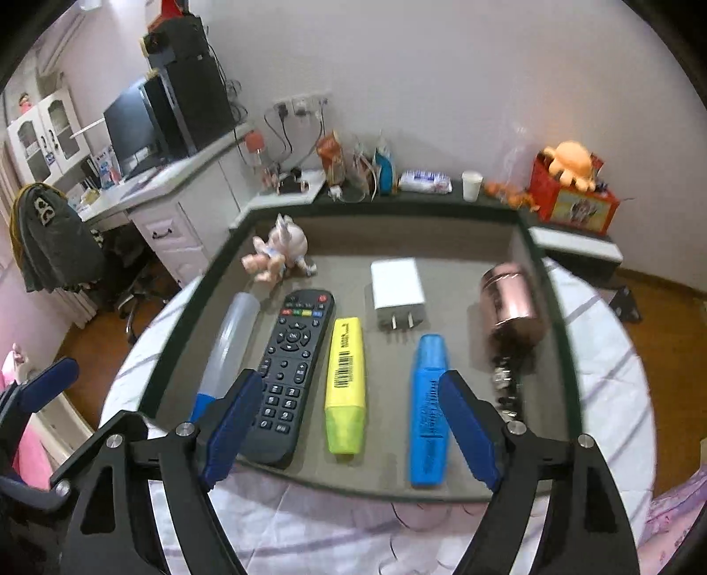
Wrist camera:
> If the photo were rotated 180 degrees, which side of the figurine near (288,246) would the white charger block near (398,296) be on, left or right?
left
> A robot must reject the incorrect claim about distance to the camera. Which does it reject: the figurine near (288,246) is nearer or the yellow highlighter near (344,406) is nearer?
the figurine is nearer
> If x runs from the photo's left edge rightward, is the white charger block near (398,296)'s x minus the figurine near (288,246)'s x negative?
no
